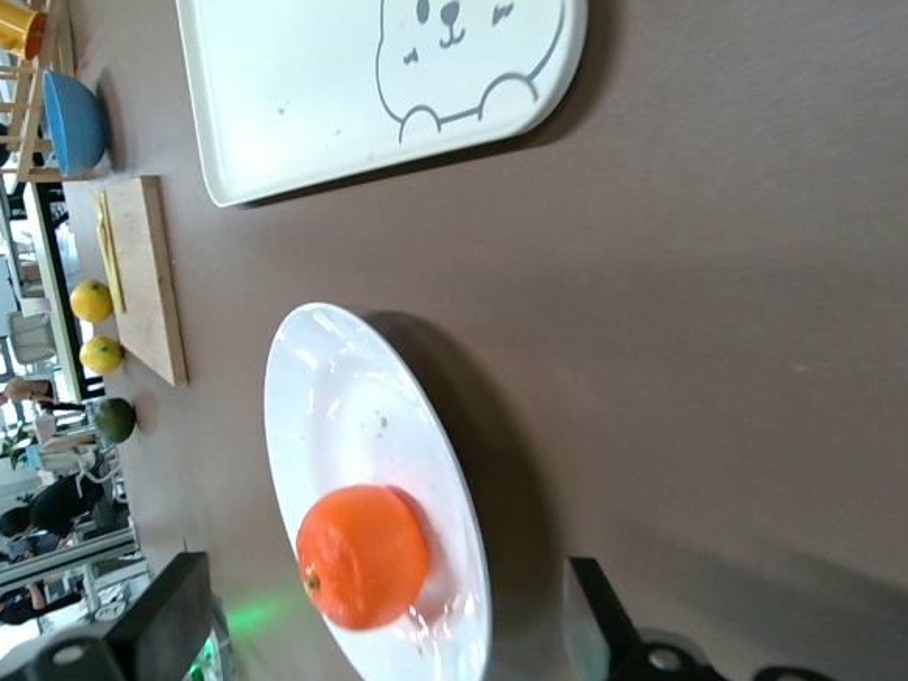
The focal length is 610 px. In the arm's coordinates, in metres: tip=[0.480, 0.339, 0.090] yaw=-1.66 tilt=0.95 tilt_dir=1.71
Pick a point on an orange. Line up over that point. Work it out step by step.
Orange: at (360, 543)
Where the gripper would land: (611, 466)
Error right in the image ≈ -0.113 m
Error up in the image ≈ -0.076 m
Image right, in the arm's axes = (cos(yaw), sin(yaw)) = (cos(-1.66), sin(-1.66)) = (-0.089, -0.996)
Image up, in the arm's axes = (-sin(yaw), cos(yaw)) = (0.996, -0.089)
Move = error right * image right + error up * image up = -0.113 * (-0.089, -0.996) + (-0.076) * (0.996, -0.089) = (-0.066, 0.119) m
New position = tip + move = (0.480, 0.339) + (-0.066, 0.119) = (0.414, 0.458) m
Distance to move = sqrt((-0.066)^2 + 0.119^2) = 0.136 m
Lined up before the move (within 0.02 m)? 0.136 >= 0.02, so no
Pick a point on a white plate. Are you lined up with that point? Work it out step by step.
White plate: at (351, 418)
Where the gripper would land: (611, 466)
Error right in the image ≈ -0.183 m
Error up in the image ≈ -0.042 m (as if seen from straight overhead; perspective puts the point's pixel above the landing spot)
Image right, in the arm's axes = (cos(yaw), sin(yaw)) = (cos(-1.66), sin(-1.66)) = (-0.089, -0.996)
Image up, in the arm's axes = (-sin(yaw), cos(yaw)) = (0.996, -0.089)
Move = error right * image right + error up * image up = -0.183 * (-0.089, -0.996) + (-0.042) * (0.996, -0.089) = (-0.026, 0.186) m
New position = tip + move = (0.480, 0.339) + (-0.026, 0.186) = (0.454, 0.525) m
Distance to move = sqrt((-0.026)^2 + 0.186^2) = 0.188 m
Lined up (within 0.02 m)? 0.188 >= 0.02, so no
